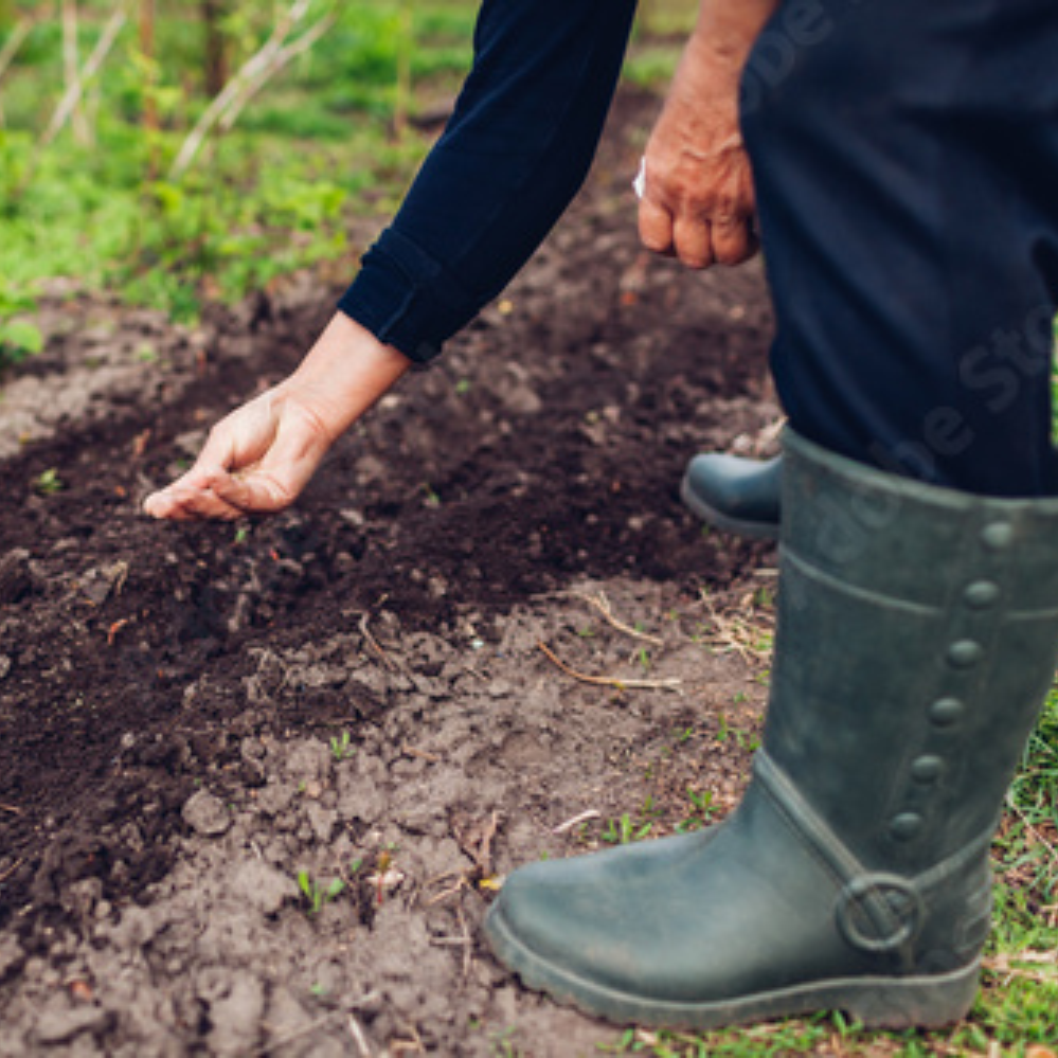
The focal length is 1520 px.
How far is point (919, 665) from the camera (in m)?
0.799
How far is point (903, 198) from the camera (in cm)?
75.3
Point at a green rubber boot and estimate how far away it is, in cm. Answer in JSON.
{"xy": [840, 770], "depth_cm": 83.3}
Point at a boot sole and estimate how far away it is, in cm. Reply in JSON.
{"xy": [751, 1008], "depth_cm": 87.9}
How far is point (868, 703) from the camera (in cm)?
81.6
